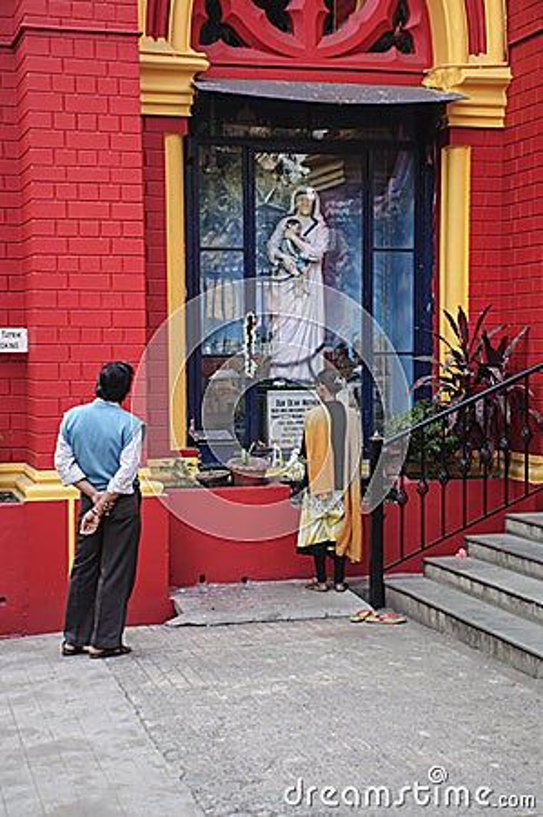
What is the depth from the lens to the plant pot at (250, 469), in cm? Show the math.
Edges: (227, 467), (268, 467)
Actual size across the view ≈ 30.3 cm
Size in the image = 268 - 227 = 41 px
Focal length ≈ 1200 px
Depth = focal length · actual size / size in the image = 1200 · 30.3 / 41 = 886.8 cm
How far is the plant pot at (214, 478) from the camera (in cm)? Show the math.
Edges: (196, 479), (231, 476)
Actual size across the view ≈ 26.5 cm
Size in the image = √((231 - 196)² + (479 - 476)²) = 35 px
Depth = focal length · actual size / size in the image = 1200 · 26.5 / 35 = 908.6 cm
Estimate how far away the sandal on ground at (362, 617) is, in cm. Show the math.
Edges: (350, 617), (378, 617)
Actual size across the view ≈ 19.1 cm
Size in the image = 378 - 350 = 28 px
Depth = focal length · actual size / size in the image = 1200 · 19.1 / 28 = 818.6 cm
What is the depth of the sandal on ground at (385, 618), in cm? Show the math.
Edges: (365, 617), (406, 619)
Actual size across the view ≈ 28.1 cm
Size in the image = √((406 - 365)² + (619 - 617)²) = 41 px
Depth = focal length · actual size / size in the image = 1200 · 28.1 / 41 = 822.4 cm
